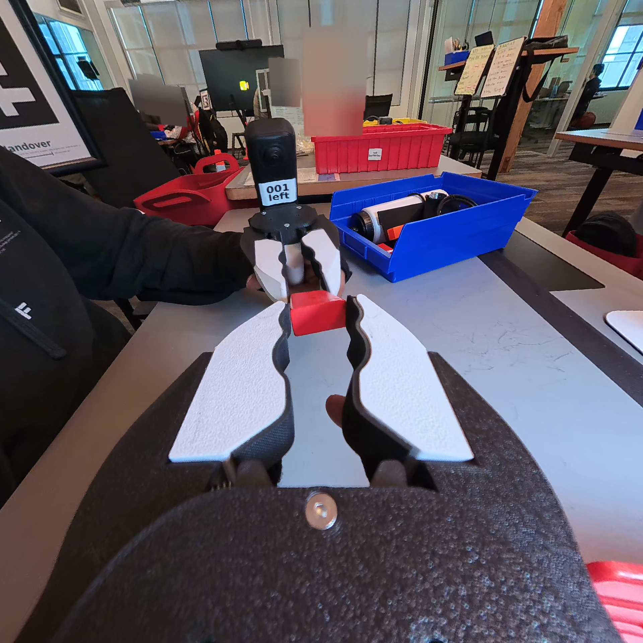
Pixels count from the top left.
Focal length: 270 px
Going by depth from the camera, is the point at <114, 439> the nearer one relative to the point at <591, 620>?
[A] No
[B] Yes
A
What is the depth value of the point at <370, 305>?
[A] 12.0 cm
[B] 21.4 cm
A
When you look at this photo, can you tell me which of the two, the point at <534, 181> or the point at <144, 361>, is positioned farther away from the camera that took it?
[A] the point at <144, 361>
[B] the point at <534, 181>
B
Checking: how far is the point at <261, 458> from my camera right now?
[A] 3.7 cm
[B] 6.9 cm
B
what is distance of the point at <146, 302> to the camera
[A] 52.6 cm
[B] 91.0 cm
A
